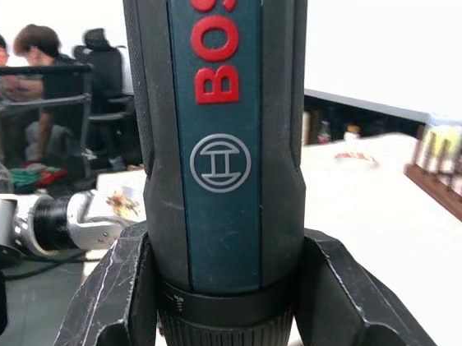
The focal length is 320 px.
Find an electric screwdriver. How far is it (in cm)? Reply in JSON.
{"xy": [218, 65], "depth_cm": 6.0}
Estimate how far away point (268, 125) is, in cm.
6.3
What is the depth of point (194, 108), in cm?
6.2
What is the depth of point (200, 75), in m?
0.060
